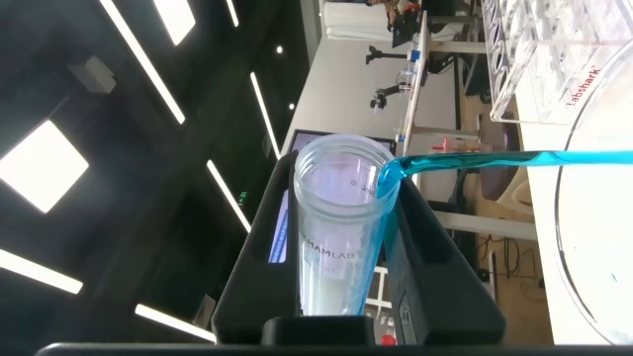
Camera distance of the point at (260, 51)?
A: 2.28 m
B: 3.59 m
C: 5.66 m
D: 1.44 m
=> C
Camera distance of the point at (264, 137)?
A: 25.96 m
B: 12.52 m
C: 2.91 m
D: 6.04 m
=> D
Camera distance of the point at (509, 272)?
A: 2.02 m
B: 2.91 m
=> A
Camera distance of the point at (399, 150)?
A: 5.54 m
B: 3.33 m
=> B
